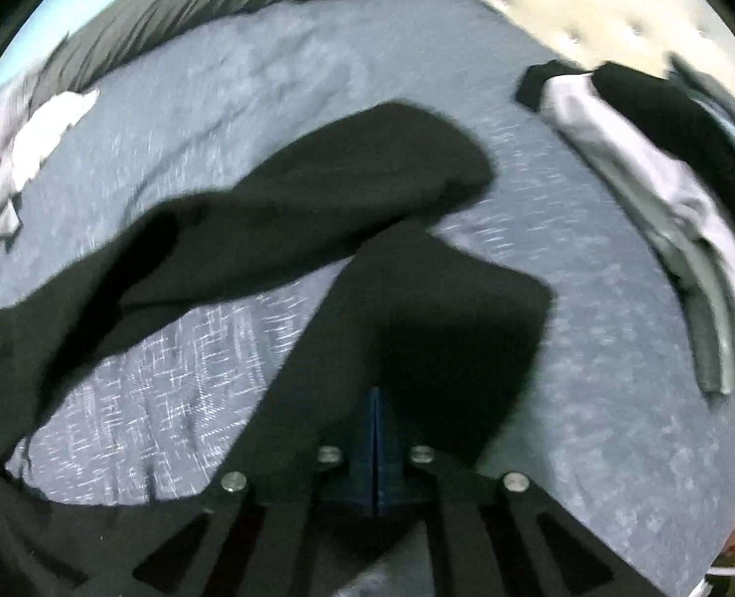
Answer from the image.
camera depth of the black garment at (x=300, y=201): 141 mm
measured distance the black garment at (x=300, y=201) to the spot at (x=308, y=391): 91 mm
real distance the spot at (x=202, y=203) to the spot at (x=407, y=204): 103 mm
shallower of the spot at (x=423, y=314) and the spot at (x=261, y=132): The spot at (x=423, y=314)
